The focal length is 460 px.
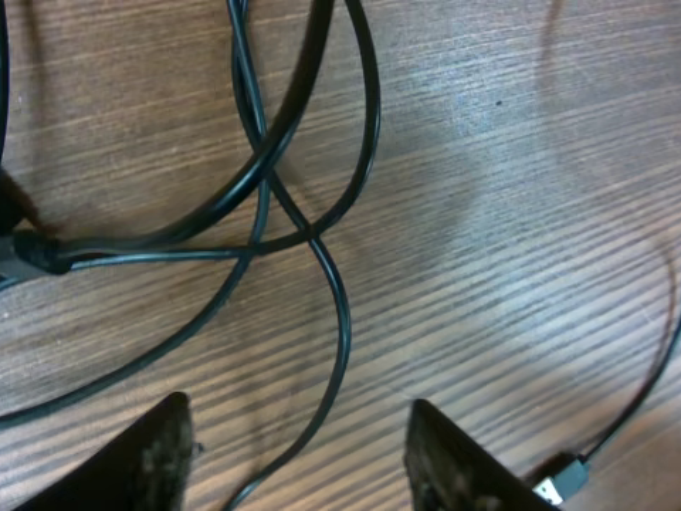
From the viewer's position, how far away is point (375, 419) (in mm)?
178

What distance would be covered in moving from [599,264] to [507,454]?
0.311 feet

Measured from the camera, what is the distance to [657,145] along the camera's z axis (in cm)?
21.1

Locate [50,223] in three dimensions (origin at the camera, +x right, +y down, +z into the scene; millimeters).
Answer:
(-78, -9, 117)

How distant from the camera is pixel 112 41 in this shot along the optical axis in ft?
0.379

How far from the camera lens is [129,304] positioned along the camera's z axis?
130 millimetres

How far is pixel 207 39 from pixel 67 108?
1.65 inches

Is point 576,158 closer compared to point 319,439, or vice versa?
point 319,439

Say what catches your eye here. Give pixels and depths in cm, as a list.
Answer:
- small knot (14, 256): 10.4 cm

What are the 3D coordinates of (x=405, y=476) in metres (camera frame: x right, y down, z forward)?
(0.026, 0.091, 0.190)

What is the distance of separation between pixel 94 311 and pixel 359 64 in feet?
0.359

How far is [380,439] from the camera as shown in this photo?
0.181m

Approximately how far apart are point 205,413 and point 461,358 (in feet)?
0.337

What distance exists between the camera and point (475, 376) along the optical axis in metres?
0.195

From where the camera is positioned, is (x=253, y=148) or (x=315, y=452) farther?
(x=315, y=452)

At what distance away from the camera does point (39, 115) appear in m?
0.112

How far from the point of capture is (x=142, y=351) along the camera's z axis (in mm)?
135

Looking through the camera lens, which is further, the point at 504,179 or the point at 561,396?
the point at 561,396
